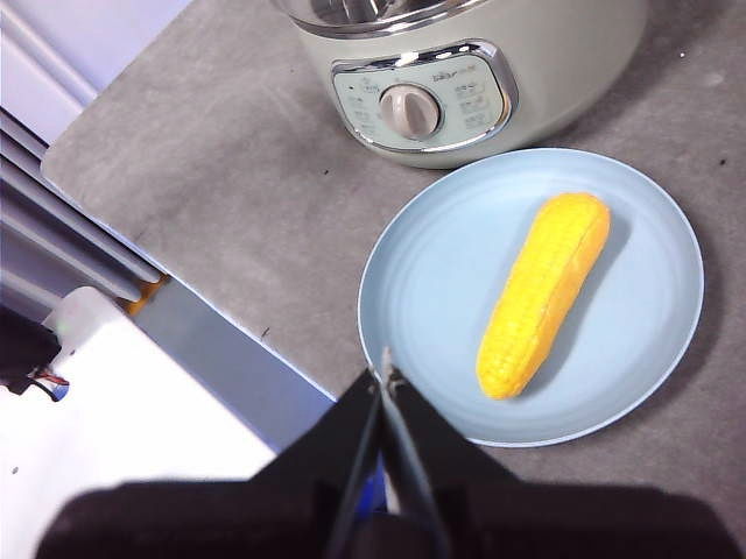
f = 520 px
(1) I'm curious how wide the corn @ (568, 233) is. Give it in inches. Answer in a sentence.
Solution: A gripper closing on the corn @ (568, 233) needs an opening of about 1.4 inches.
